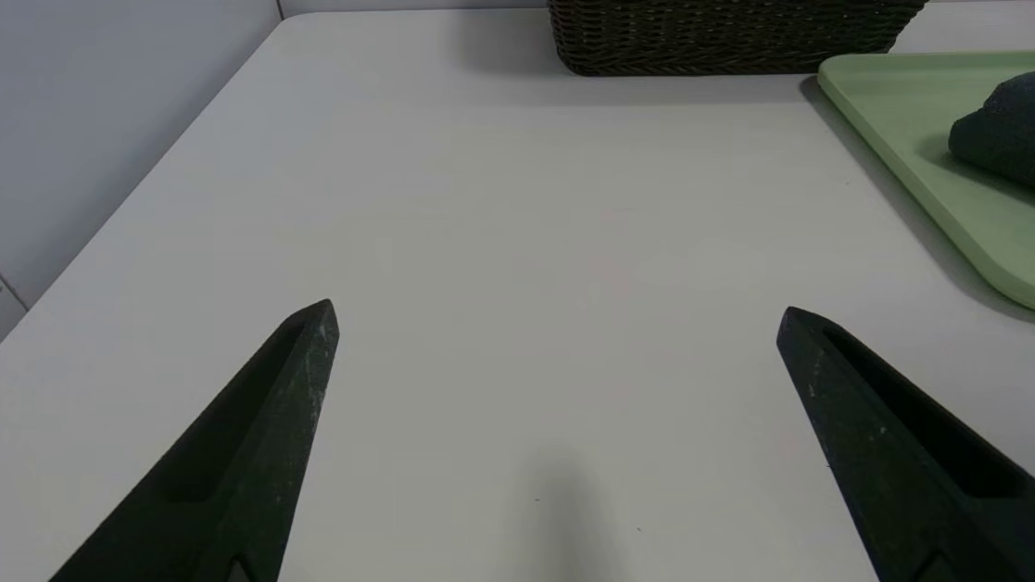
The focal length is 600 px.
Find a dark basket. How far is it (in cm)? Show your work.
Position in the image: (619, 35)
Opposite edges: (554, 37), (895, 37)
Size in the image = 895 - 554 = 341 px
Physical size: about 23.9 cm
Depth = focal length * physical size / size in the image = 600 * 23.9 / 341 = 42.1 cm
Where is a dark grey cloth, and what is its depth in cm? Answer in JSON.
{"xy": [1031, 137], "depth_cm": 29.8}
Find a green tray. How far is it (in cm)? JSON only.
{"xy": [1027, 237], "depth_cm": 28.9}
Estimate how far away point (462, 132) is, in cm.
38.4
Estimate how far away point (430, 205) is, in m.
0.323
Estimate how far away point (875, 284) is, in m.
0.269
